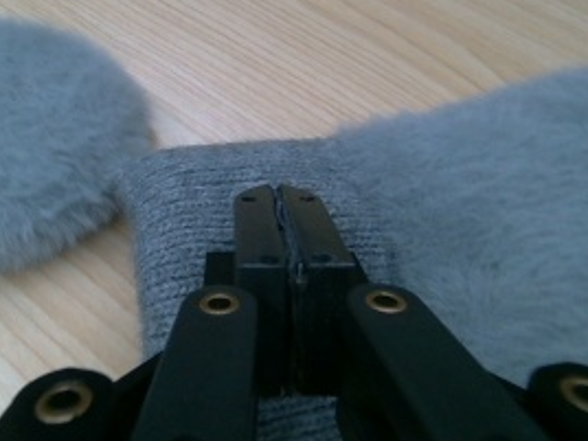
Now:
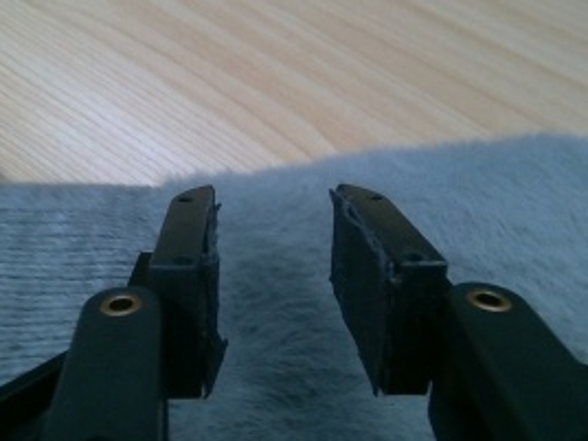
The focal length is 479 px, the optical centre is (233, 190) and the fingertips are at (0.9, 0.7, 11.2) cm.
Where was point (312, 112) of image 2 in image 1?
[460, 33]
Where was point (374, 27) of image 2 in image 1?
out of view
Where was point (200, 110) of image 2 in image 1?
[342, 31]
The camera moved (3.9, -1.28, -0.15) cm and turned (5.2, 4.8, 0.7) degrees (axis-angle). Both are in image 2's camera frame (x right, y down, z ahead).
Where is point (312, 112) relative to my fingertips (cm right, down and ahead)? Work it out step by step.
Same point in image 1: (460, 33)
Lens distortion: small
Without the rotation = (460, 33) rotated by (-5.2, -4.8, -0.7) degrees = (406, 82)
Disparity in x = 406 - 312 = 94 px
Pixels from centre = 406 - 233 = 173 px
Depth = (focal length * move right - pixels from centre * move ahead) / disparity = (479 * 3.9 - 173 * (-0.15)) / 94 = (1868.1 - (-25.95)) / 94 = 1894.05 / 94 = 20.1 cm
Right of the camera = (x - centre x) * depth / focal length = (312 - 233) * 20.1 / 479 = 3.3 cm
Down from the camera = (y - centre y) * depth / focal length = (112 - 190) * 20.1 / 479 = -3.3 cm
From the fingertips = (right, down, depth) - fingertips = (3.3, -3.3, 20.1) - (0.9, 0.7, 11.2) = (2.4, -4.0, 8.9) cm
Would closing now pinch that exact spot? no
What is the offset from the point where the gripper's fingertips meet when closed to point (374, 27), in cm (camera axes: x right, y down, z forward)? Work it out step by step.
Same point in image 1: out of view, so can't triangulate
Depth by eye: about 22.9 cm
Right of the camera = (x - centre x) * depth / focal length = (374 - 233) * 22.9 / 479 = 6.7 cm
Down from the camera = (y - centre y) * depth / focal length = (27 - 190) * 22.9 / 479 = -7.8 cm
From the fingertips = (right, down, depth) - fingertips = (6.7, -7.8, 22.9) - (0.9, 0.7, 11.2) = (5.8, -8.5, 11.7) cm
Would closing now pinch that exact spot? no
